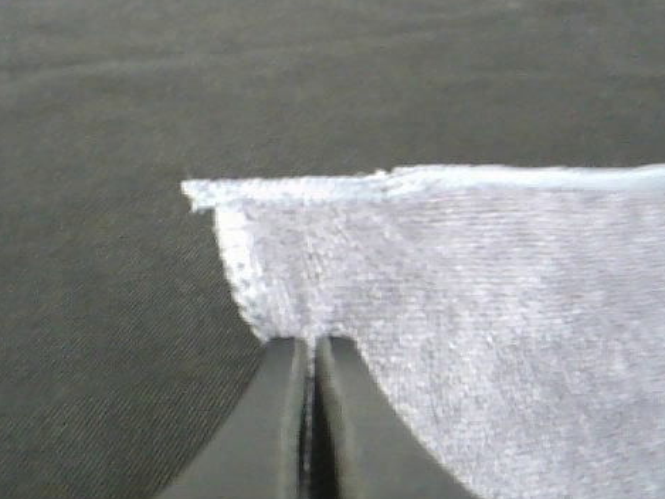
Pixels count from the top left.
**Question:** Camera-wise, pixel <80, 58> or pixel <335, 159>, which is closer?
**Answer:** Pixel <335, 159>

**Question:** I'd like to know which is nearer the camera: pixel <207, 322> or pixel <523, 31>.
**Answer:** Pixel <207, 322>

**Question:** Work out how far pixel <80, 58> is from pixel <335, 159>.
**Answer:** 205 mm

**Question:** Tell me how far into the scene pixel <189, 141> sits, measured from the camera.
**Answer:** 416 mm

